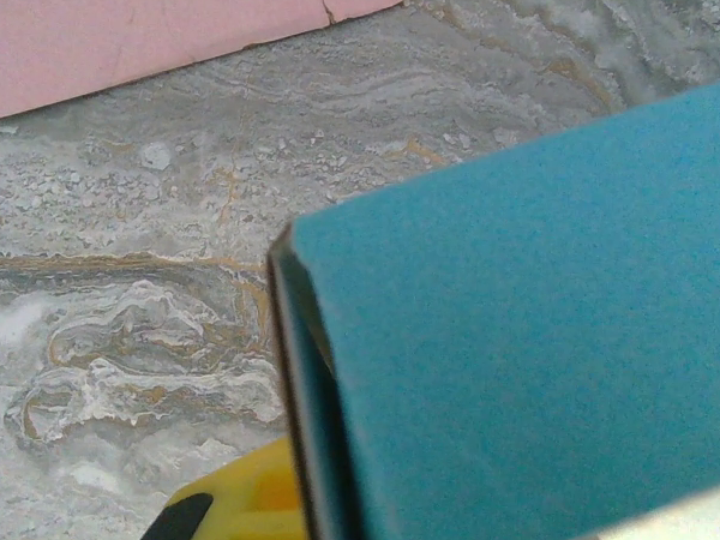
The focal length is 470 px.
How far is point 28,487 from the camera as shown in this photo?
164mm

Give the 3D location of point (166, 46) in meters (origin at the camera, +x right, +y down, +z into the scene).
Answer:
(-0.067, -0.078, 0.162)

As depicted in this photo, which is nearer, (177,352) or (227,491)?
(227,491)

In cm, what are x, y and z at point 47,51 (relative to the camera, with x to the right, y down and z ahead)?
(-10.6, -7.4, 15.8)

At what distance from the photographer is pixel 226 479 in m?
0.068

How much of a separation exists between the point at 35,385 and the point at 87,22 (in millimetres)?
127

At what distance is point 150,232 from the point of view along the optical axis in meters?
0.166

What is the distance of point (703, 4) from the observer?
0.172 m

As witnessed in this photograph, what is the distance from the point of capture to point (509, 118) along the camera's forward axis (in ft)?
0.558

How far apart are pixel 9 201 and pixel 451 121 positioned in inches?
6.29

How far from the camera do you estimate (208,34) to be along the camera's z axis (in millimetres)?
162

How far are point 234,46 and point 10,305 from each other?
12.1cm

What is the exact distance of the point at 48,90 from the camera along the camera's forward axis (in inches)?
6.31

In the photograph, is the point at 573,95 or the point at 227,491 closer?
the point at 227,491

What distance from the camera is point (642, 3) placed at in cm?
17.2

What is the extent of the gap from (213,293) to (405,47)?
0.367ft
